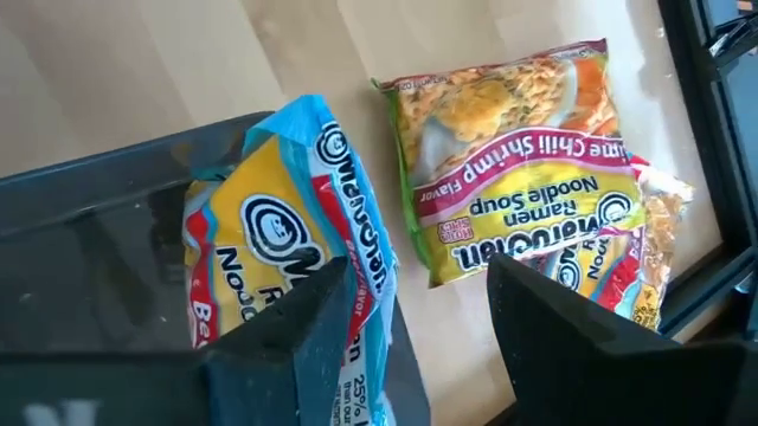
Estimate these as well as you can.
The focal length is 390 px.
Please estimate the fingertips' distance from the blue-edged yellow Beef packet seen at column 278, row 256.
roughly 3.9 centimetres
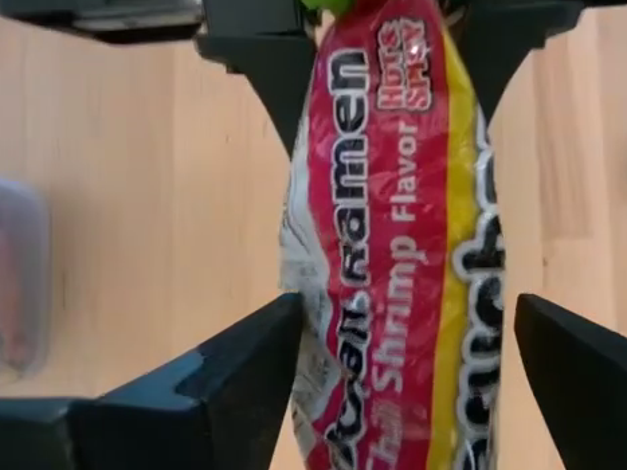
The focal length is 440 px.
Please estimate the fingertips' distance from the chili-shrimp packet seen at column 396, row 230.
roughly 2.7 centimetres
